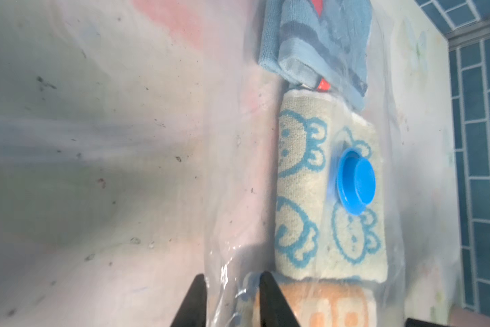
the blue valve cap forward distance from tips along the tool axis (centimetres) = 8.6
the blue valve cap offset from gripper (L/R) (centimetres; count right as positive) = 9.7
